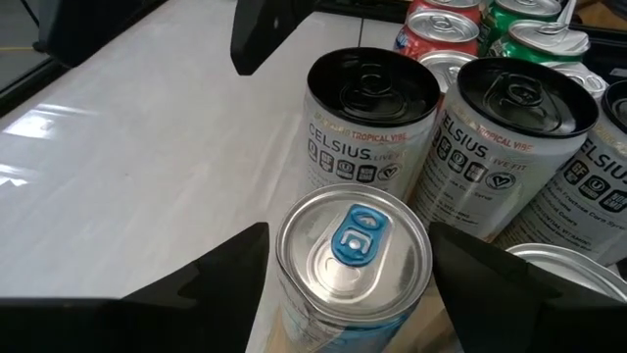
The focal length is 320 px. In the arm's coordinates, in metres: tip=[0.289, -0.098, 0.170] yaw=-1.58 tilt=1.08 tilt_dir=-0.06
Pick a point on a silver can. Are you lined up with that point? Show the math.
Silver can: pixel (350, 244)
Spot straight below the gripper: (345, 235)
Offset right in the picture ≈ -0.001 m
Offset up in the picture ≈ -0.011 m
Picture right, in the arm's axes = (cos(yaw), sin(yaw)) = (cos(-1.58), sin(-1.58)) = (-0.009, -1.000)
Picture up, in the arm's axes = (-sin(yaw), cos(yaw)) = (1.000, -0.009)
Move = offset right * picture right + offset up * picture up = -0.001 * (-0.009, -1.000) + (-0.011) * (1.000, -0.009) = (-0.011, 0.001) m
Target = tip + move = (0.289, -0.098) + (-0.011, 0.001) = (0.278, -0.097) m
Length of the move = sqrt((-0.011)^2 + 0.001^2) = 0.011 m
Lined up (within 0.02 m)? 0.011 < 0.02, so yes
